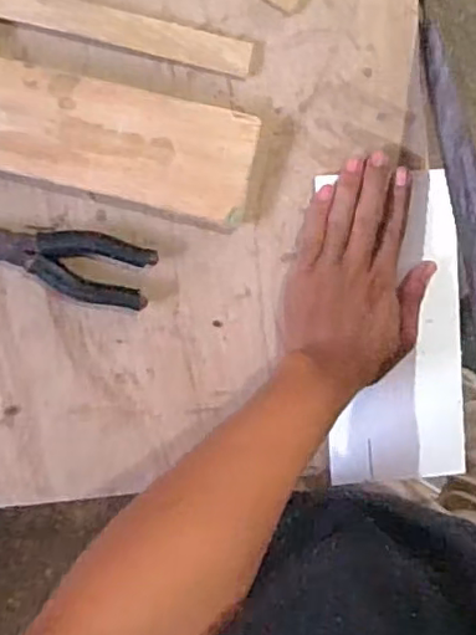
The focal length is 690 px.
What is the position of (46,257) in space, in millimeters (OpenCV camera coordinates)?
(-145, -51, 570)

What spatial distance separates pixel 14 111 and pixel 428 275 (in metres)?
0.336

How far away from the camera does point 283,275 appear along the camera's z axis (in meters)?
0.562

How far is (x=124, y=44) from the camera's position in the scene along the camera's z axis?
1.727 ft

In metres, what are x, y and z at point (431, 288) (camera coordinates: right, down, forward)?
(0.159, -0.024, 0.551)

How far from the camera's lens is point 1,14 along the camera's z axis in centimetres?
52.2

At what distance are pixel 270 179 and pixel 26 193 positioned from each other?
18.8 cm

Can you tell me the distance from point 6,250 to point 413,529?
0.368 m

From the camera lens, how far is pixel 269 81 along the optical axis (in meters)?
0.525

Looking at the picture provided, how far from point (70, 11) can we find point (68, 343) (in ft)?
0.844

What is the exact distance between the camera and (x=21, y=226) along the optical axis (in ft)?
1.859

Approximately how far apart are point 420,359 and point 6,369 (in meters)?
0.331

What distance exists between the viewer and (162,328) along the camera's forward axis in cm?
58.1

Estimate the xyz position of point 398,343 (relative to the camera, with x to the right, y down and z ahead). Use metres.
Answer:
(0.125, 0.018, 0.529)

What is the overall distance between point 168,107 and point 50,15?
113 mm

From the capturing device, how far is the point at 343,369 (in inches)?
20.27

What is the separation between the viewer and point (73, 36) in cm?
52.8

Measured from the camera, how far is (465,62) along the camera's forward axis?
1.178 m
